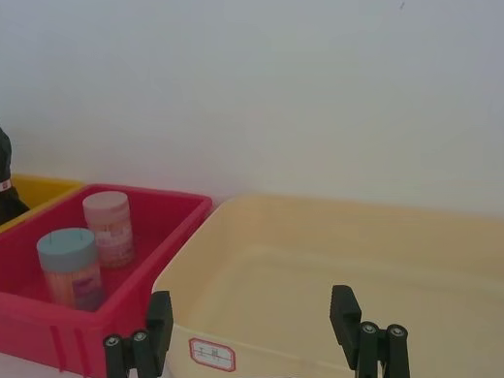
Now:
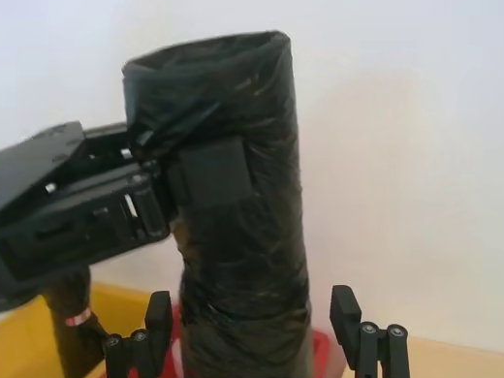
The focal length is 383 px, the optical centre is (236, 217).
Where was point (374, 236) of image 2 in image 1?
[240, 110]
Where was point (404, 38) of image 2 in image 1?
out of view
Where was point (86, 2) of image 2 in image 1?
out of view
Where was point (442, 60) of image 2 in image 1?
out of view
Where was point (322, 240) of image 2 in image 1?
[203, 116]
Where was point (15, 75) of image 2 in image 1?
out of view
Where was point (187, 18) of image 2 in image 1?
out of view
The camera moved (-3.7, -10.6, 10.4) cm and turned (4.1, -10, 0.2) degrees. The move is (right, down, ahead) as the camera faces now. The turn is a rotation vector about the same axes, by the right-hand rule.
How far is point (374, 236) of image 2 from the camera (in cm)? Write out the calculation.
In image 1: (240, 110)
Lens distortion: small
Without the rotation = (240, 110) rotated by (-4.1, 10, -0.2) degrees = (307, 137)
Disparity in y = 137 − 236 = -99 px
Pixels from centre = 137 − 217 = -80 px
Depth = (focal length × move down − pixels from centre × move ahead) / disparity = (383 × (-10.6) − (-80) × 10.4) / (-99) = (-4059.8 − (-832)) / (-99) = -3227.8 / (-99) = 32.6 cm
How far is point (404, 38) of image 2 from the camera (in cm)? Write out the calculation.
In image 1: out of view, so can't triangulate
Depth ≈ 25.6 cm
